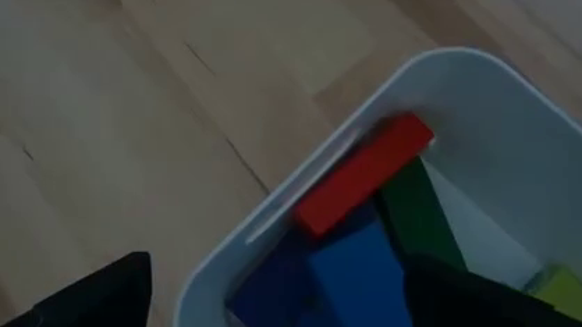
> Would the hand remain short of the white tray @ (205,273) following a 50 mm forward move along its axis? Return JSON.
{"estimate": false}
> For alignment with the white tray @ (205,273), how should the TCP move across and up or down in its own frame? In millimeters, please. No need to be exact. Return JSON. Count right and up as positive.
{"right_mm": -21, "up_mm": -18}
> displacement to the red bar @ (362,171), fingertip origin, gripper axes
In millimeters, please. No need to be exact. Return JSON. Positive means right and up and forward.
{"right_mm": 37, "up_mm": 2, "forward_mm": 68}
